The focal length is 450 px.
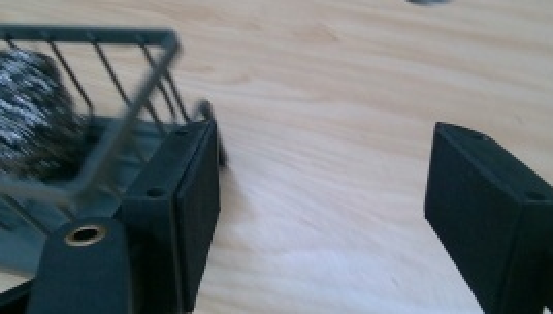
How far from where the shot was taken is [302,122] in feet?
0.967

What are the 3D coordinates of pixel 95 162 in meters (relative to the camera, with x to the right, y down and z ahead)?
(-0.061, 0.002, 0.153)

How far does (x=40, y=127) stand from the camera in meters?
0.221

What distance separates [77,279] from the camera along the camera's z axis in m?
0.060

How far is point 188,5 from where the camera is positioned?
0.404m

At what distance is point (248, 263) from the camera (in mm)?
240

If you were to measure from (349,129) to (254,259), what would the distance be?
4.05 inches

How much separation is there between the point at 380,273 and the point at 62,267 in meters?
0.188

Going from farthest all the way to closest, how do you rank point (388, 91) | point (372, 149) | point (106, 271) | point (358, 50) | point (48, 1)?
1. point (48, 1)
2. point (358, 50)
3. point (388, 91)
4. point (372, 149)
5. point (106, 271)

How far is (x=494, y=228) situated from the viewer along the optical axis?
0.078m

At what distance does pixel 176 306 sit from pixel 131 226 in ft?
0.053

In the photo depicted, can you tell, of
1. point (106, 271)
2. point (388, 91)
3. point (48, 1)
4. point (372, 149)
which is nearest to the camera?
point (106, 271)

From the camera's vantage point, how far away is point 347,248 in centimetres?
23.7

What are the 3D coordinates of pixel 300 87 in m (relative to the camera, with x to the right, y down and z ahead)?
(0.017, -0.049, 0.317)

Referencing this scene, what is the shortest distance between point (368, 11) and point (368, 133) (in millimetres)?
132

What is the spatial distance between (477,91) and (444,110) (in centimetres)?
2.9

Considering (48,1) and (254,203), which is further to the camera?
(48,1)

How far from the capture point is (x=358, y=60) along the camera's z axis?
0.326 m

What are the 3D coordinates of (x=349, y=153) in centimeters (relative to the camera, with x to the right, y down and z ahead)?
(4.5, -0.2, 27.4)

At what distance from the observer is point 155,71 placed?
7.44 inches

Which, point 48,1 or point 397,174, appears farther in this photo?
point 48,1

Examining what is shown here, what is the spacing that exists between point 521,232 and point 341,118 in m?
0.224

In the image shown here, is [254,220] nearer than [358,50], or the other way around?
[254,220]
